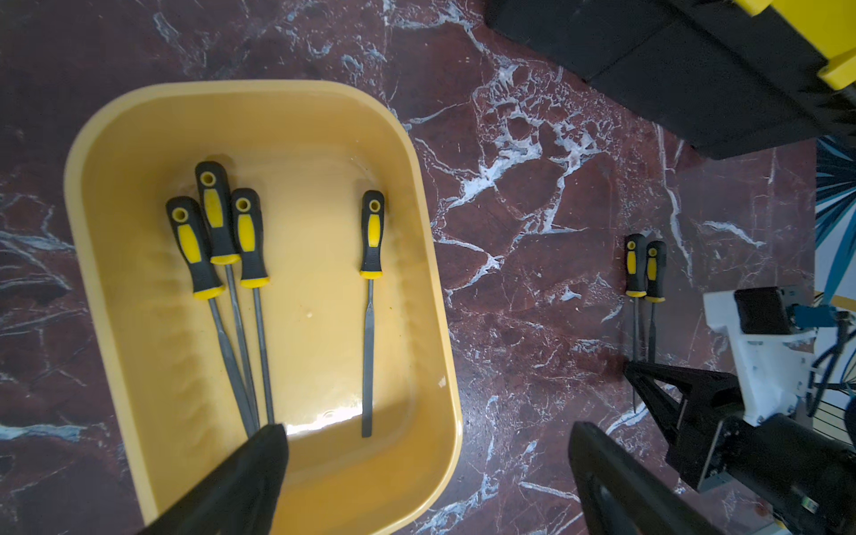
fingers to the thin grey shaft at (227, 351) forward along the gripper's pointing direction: 9 cm.
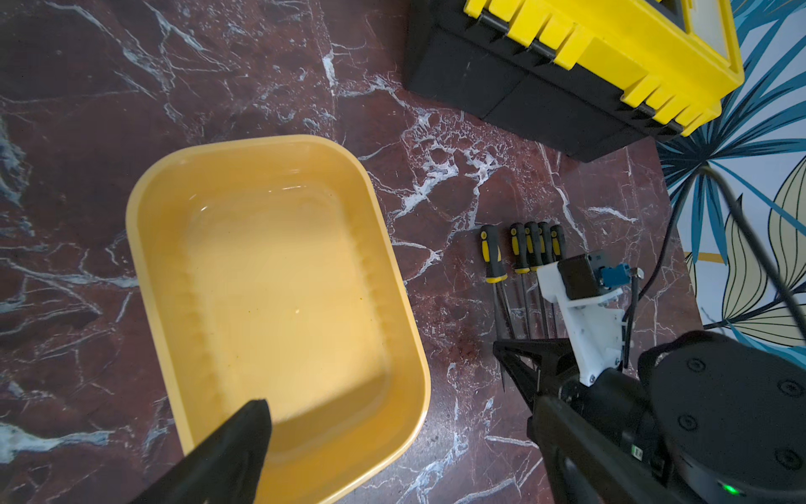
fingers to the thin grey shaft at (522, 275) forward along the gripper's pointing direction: 26 cm.
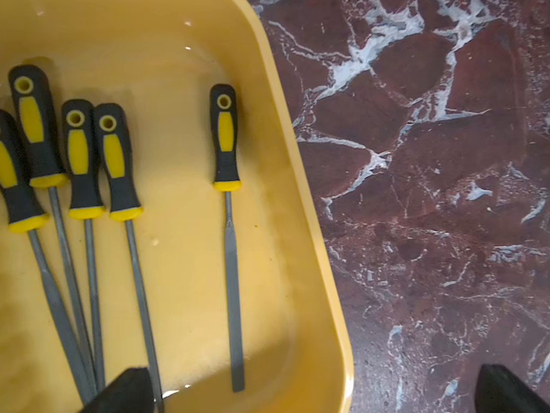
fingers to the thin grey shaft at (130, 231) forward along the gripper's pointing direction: 11 cm.
